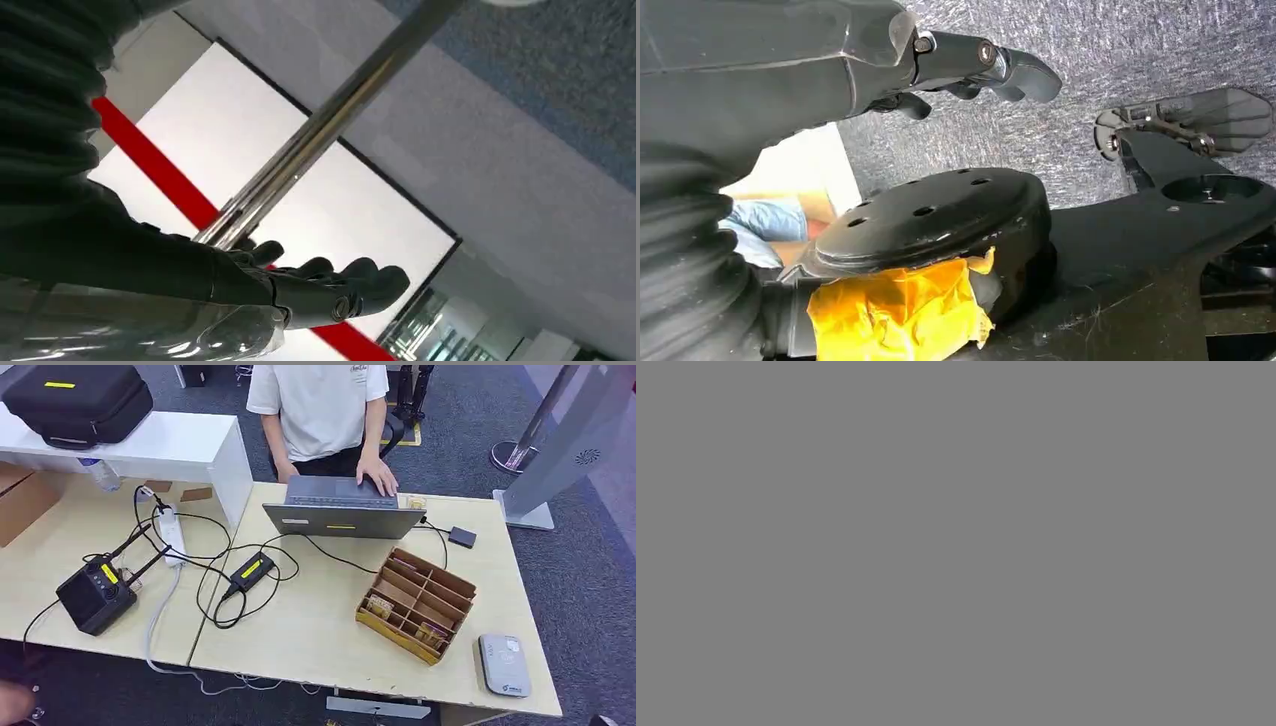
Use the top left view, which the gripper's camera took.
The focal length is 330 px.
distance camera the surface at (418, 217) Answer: 2.17 m, roughly.
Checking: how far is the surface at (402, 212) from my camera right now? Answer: It's 2.17 m away.
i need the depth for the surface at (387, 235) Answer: Close to 2.17 m.
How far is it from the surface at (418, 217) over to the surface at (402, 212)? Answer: About 0.11 m apart.
